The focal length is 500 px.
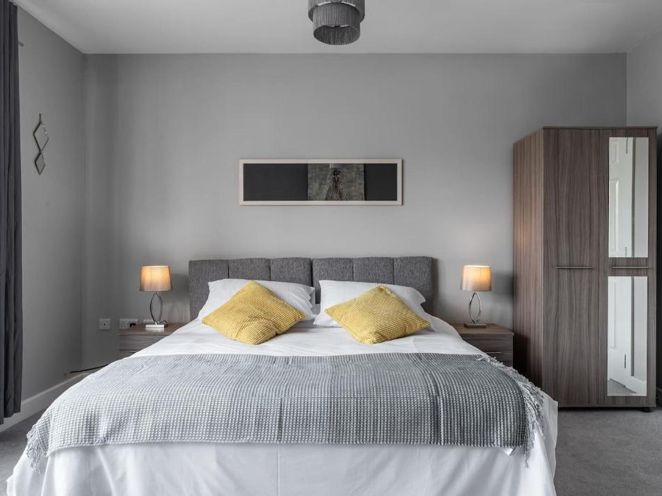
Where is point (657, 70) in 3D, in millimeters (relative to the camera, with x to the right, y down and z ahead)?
(2394, -1307, 3717)

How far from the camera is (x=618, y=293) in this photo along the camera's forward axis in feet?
11.6

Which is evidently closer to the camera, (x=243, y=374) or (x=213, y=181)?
(x=243, y=374)

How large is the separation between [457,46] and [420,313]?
2111 millimetres

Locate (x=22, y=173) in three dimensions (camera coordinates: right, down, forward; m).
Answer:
(-2.05, -0.50, 3.28)

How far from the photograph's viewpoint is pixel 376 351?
267 cm

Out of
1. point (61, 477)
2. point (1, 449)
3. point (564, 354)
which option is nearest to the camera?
point (61, 477)

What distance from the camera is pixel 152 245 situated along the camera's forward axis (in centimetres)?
405

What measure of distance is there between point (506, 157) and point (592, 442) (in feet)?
7.12

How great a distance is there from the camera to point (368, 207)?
4.05m

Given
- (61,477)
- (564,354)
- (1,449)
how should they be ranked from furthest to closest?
1. (564,354)
2. (1,449)
3. (61,477)

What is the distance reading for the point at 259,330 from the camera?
9.69 ft

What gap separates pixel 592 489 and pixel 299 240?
2.54 metres

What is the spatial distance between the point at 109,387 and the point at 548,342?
284 cm

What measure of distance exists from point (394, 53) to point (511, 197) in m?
1.50

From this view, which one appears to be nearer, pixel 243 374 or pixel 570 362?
pixel 243 374

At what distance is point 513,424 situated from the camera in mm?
1987

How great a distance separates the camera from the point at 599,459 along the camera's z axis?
2742 millimetres

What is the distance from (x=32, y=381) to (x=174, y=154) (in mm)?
1955

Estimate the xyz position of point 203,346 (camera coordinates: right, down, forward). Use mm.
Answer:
(-699, 543, 2739)

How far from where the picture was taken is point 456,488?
6.47 feet

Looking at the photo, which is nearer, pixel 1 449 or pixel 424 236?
pixel 1 449

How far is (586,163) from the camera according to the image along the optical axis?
3.50 m
